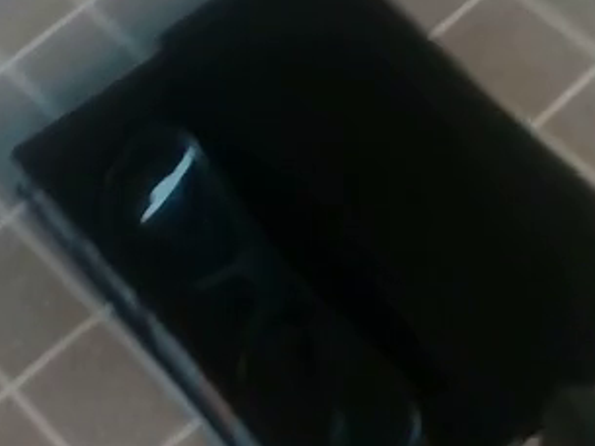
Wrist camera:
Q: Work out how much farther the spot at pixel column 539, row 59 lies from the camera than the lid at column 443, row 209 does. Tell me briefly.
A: Close to 3.0 inches.
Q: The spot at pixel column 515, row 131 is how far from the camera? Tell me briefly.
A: Somewhere near 15.2 inches.
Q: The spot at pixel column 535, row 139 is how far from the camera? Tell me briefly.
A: 15.1 inches or so.
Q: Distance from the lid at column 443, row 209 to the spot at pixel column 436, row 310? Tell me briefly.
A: About 1.3 inches apart.
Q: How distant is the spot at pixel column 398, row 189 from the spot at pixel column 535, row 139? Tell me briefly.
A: I'd say 1.8 inches.
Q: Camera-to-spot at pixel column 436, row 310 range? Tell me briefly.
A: About 14.1 inches.
